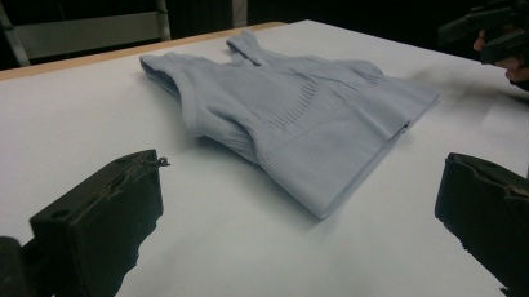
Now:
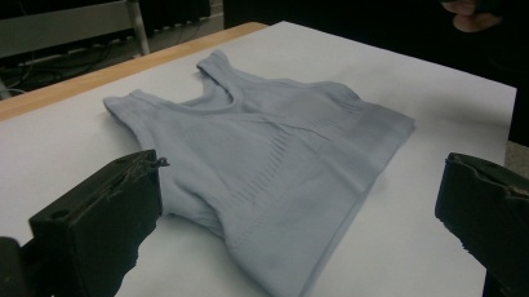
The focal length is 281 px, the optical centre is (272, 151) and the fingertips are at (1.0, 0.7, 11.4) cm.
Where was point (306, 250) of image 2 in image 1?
[335, 174]
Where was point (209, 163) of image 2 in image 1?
[241, 98]
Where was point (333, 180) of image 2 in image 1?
[361, 124]
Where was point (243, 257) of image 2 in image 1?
[274, 167]
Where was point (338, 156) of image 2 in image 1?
[366, 105]
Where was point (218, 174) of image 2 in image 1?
[249, 109]
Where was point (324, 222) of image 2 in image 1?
[352, 158]
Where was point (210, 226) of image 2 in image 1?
[242, 149]
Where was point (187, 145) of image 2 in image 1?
[220, 85]
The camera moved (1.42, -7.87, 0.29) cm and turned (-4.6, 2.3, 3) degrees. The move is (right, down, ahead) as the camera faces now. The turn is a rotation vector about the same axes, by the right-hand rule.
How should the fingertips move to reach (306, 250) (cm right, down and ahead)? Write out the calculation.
Match in image 1: (335, 174)
Lens distortion: small
Without the rotation = (335, 174) rotated by (4.6, -2.3, -3) degrees = (324, 148)
Shift in y = 148 - 250 = -102 px
Pixels from centre = 148 - 151 = -3 px
Depth = (focal length * move down - pixels from centre * move ahead) / shift = (281 * (-7.87) - (-3) * 0.29) / (-102) = (-2211.47 - (-0.87)) / (-102) = -2210.6 / (-102) = 21.7 cm
Right of the camera = (x - centre x) * depth / focal length = (306 - 272) * 21.7 / 281 = 2.6 cm
Down from the camera = (y - centre y) * depth / focal length = (250 - 151) * 21.7 / 281 = 7.6 cm
From the fingertips = (right, down, depth) - fingertips = (2.6, 7.6, 21.7) - (1.0, 0.7, 11.4) = (1.6, 6.9, 10.3) cm
Would closing now pinch that exact spot? no
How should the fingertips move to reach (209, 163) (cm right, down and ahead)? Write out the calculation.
Match in image 1: (241, 98)
Lens distortion: small
Without the rotation = (241, 98) rotated by (4.6, -2.3, -3) degrees = (225, 76)
Shift in y = 76 - 163 = -87 px
Pixels from centre = 76 - 151 = -75 px
Depth = (focal length * move down - pixels from centre * move ahead) / shift = (281 * (-7.87) - (-75) * 0.29) / (-87) = (-2211.47 - (-21.75)) / (-87) = -2189.72 / (-87) = 25.2 cm
Right of the camera = (x - centre x) * depth / focal length = (209 - 272) * 25.2 / 281 = -5.6 cm
Down from the camera = (y - centre y) * depth / focal length = (163 - 151) * 25.2 / 281 = 1.1 cm
From the fingertips = (right, down, depth) - fingertips = (-5.6, 1.1, 25.2) - (1.0, 0.7, 11.4) = (-6.6, 0.4, 13.8) cm
Would closing now pinch that exact spot? no
